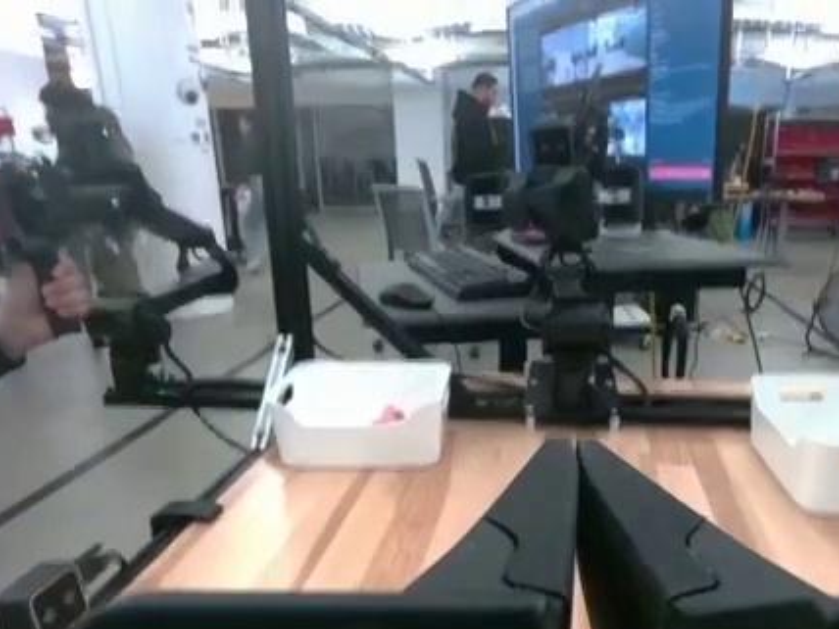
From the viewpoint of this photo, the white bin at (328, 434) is 69 cm away.
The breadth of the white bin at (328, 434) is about 19 cm.
